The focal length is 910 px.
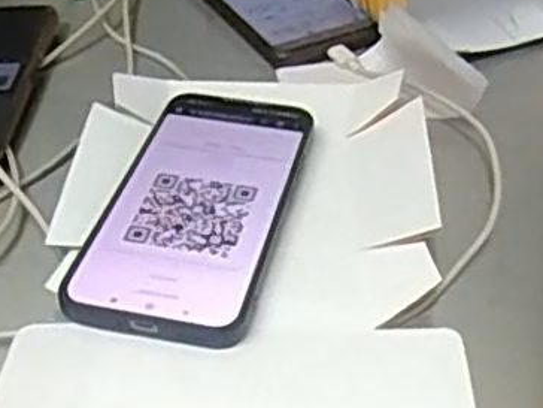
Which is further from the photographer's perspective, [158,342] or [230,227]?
[230,227]

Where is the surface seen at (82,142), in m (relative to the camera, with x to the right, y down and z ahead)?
(-0.097, -0.032, 0.468)

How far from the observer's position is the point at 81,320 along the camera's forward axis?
37.2 centimetres

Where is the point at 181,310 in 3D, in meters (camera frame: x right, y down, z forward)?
(-0.036, 0.043, 0.370)

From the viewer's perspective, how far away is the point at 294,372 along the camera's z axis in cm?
35.8

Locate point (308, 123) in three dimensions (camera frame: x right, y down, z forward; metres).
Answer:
(0.019, -0.042, 0.474)

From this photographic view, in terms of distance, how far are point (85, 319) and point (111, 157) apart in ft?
0.339

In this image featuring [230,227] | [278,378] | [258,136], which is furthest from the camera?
[258,136]

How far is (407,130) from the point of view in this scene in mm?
458

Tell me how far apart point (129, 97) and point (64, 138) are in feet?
0.134

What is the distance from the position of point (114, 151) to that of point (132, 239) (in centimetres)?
6.7

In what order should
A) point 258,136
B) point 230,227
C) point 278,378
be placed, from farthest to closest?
point 258,136, point 230,227, point 278,378

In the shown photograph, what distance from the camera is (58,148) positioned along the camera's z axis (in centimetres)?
48.4

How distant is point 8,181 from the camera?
0.452 metres

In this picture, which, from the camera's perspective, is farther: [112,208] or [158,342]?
[112,208]

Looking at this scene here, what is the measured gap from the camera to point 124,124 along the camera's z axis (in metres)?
0.472

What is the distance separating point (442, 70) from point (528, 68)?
0.097 metres

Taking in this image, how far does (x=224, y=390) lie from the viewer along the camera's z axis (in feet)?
1.149

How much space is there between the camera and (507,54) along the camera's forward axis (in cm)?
54.5

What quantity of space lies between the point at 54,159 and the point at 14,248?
0.066 meters

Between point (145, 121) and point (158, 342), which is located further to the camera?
point (145, 121)

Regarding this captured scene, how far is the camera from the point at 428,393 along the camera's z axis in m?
0.343

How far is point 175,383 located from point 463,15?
1.141 ft
